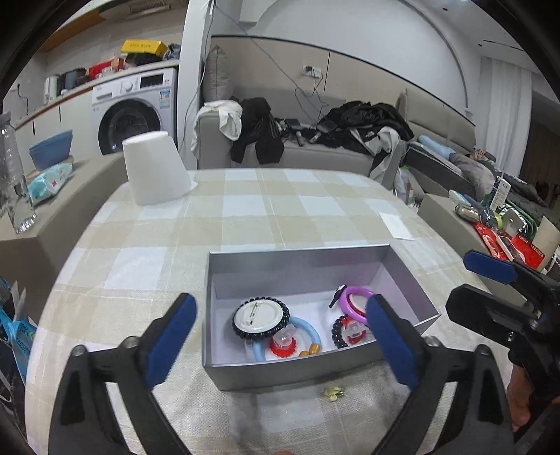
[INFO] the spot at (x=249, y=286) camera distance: 20 cm
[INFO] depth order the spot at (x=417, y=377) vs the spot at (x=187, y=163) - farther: the spot at (x=187, y=163)
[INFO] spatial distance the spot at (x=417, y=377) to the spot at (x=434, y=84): 298 cm
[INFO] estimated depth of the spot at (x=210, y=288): 16 cm
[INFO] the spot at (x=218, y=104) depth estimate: 98 cm
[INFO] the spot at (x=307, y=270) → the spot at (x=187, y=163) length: 128 cm
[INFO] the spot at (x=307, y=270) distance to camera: 20 cm
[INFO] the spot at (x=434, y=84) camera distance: 155 cm
